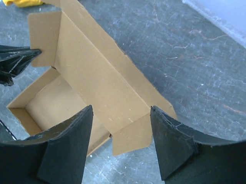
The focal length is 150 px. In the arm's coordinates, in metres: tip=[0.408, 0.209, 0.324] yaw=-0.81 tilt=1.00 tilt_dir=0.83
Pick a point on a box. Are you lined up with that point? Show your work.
Box: pixel (96, 76)
Going straight down, the gripper lands at: (130, 108)
Error right in the image ~ -0.072 m
Error up in the image ~ 0.067 m
Image right, in the arm's axes = (cos(yaw), sin(yaw)) = (cos(-0.81), sin(-0.81)) = (0.689, -0.724)
Image up, in the arm's axes = (-sin(yaw), cos(yaw)) = (0.724, 0.689)
Move = error right * image right + error up * image up = -0.072 * (0.689, -0.724) + 0.067 * (0.724, 0.689) = (-0.001, 0.098) m
New position = tip + move = (0.408, 0.209) + (-0.001, 0.098) = (0.407, 0.307) m
Length of the move = sqrt((-0.001)**2 + 0.098**2) = 0.098 m
Lined up (within 0.02 m)? 0.098 >= 0.02, so no
